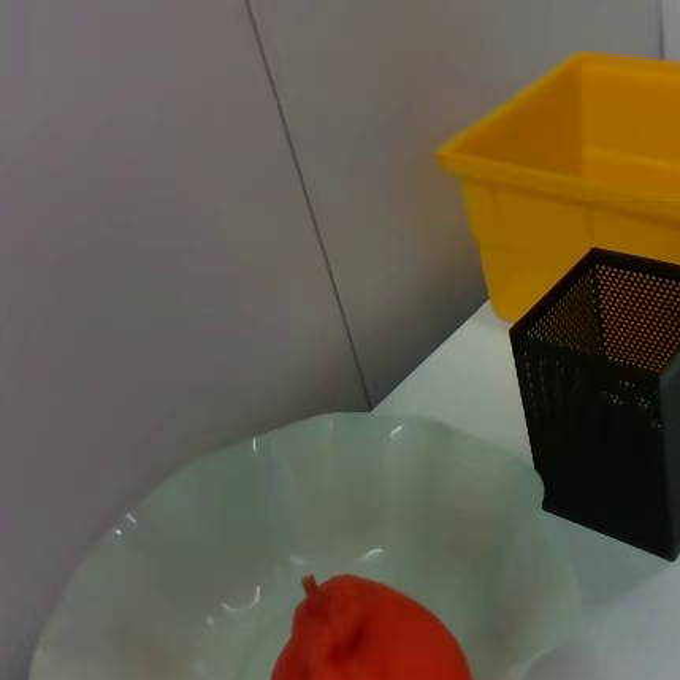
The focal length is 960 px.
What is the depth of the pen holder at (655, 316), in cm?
43.1
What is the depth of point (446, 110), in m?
0.585
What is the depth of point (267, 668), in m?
0.420
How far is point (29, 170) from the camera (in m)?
0.386
